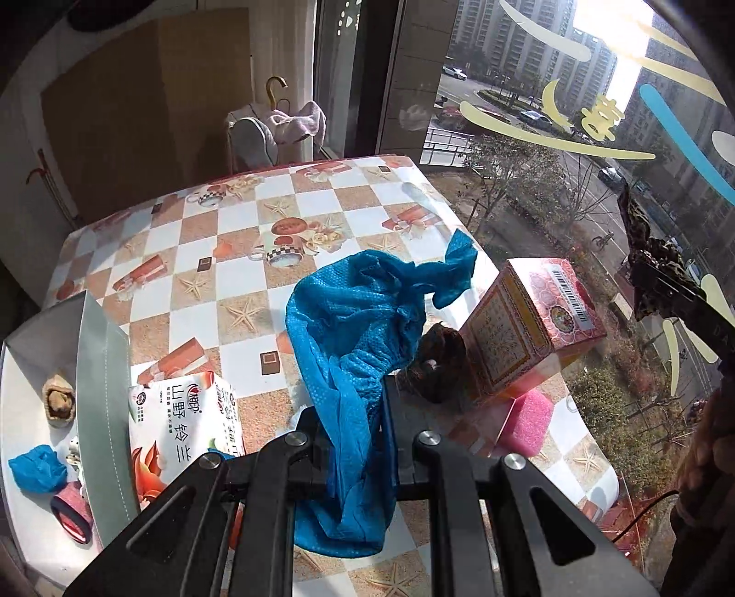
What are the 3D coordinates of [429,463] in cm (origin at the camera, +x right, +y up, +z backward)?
(2.0, -4.3, -7.3)

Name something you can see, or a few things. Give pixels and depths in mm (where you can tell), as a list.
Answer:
- pink band [69,509]
- table [228,220]: 391 mm
- blue cloth [354,312]: 125 mm
- pink box [527,330]: 171 mm
- white tray [28,368]
- pink sponge [527,423]: 248 mm

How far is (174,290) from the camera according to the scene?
1.025 feet

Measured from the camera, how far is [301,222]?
0.402 metres

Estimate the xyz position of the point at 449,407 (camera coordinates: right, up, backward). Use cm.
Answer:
(9.3, -9.7, -27.5)

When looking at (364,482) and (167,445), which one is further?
(167,445)

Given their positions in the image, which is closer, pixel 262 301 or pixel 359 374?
pixel 359 374

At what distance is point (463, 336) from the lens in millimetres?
263

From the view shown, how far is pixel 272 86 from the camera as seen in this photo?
0.651m

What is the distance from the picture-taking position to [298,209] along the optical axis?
0.415 m

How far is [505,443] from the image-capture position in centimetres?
25.2

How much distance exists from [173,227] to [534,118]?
62.8 centimetres

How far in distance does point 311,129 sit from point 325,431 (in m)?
0.909

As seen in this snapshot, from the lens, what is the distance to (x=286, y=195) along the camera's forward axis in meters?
0.431

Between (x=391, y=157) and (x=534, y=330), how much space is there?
0.522 metres

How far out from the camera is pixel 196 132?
0.726 meters

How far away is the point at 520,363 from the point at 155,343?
0.373 metres
